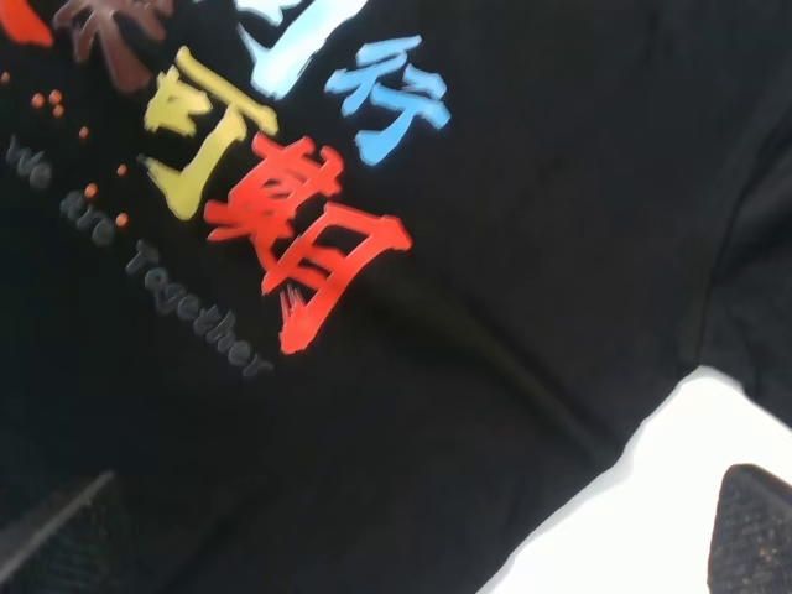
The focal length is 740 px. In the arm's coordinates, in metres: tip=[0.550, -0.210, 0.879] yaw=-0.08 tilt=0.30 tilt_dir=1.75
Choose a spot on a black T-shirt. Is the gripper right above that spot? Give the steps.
Black T-shirt: at (364, 271)
Going straight down, the gripper lands at: (438, 344)
Error right in the image ≈ -0.026 m
Error up in the image ≈ 0.026 m
Image right, in the arm's axes = (cos(yaw), sin(yaw)) = (cos(-0.08), sin(-0.08)) = (0.997, -0.080)
Image up, in the arm's axes = (-sin(yaw), cos(yaw)) = (0.080, 0.997)
Move = error right * image right + error up * image up = -0.026 * (0.997, -0.080) + 0.026 * (0.080, 0.997) = (-0.024, 0.028) m
Target = tip + move = (0.550, -0.210) + (-0.024, 0.028) = (0.526, -0.182) m
Distance to move = sqrt((-0.024)^2 + 0.028^2) = 0.037 m
Lined up (within 0.02 m)? 0.037 >= 0.02, so no
